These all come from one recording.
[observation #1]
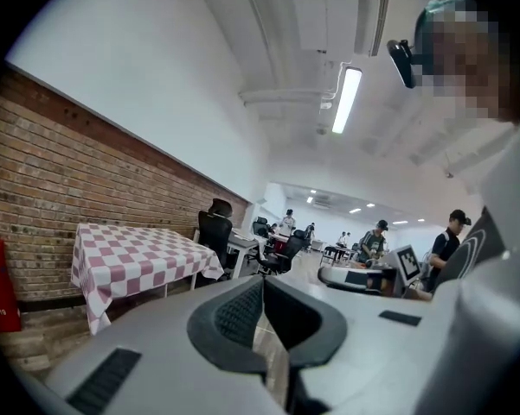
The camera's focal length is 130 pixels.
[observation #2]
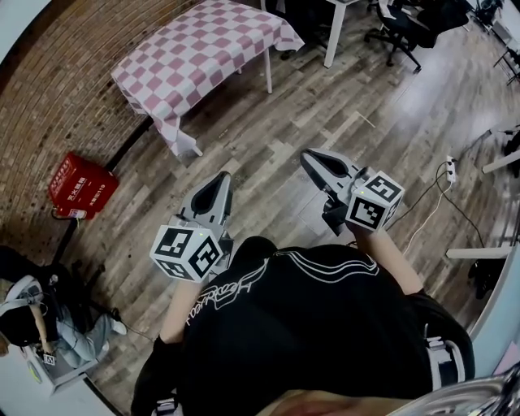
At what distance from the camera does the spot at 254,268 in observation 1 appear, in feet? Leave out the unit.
9.4
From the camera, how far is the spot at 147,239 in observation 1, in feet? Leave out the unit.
2.3
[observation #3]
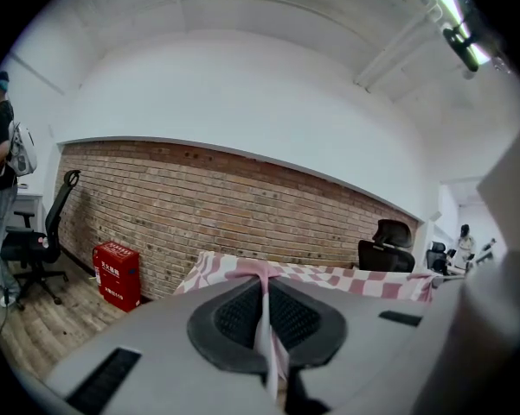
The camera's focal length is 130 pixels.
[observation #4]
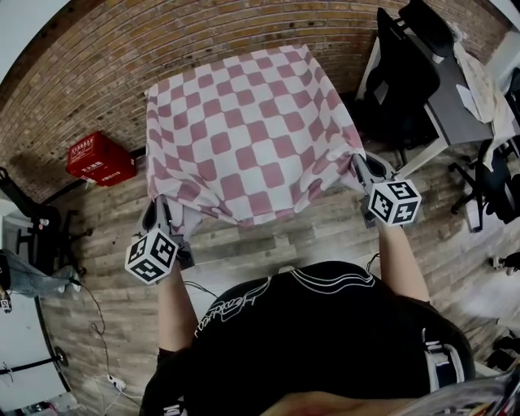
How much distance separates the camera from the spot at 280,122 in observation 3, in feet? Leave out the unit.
2.8
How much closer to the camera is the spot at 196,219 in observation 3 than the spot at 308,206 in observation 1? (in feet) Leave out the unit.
14.9
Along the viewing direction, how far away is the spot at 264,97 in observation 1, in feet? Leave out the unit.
5.2
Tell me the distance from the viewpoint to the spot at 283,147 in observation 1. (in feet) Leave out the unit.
10.9
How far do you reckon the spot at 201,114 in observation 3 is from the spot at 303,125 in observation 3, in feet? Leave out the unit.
2.5
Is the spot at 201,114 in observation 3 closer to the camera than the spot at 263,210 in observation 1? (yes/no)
Yes
